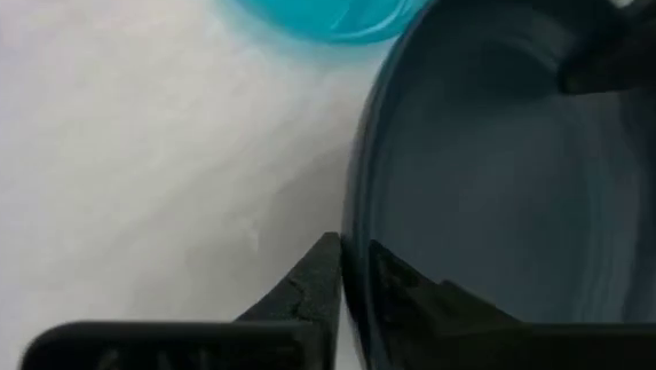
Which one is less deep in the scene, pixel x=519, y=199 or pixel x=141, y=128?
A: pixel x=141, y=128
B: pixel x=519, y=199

B

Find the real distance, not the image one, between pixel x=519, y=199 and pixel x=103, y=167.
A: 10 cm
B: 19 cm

B

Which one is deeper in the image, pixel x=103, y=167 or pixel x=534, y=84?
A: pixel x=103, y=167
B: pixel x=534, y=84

A

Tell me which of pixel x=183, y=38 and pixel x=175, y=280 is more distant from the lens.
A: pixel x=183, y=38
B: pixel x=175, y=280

A

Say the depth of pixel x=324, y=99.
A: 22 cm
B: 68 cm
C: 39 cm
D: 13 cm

A

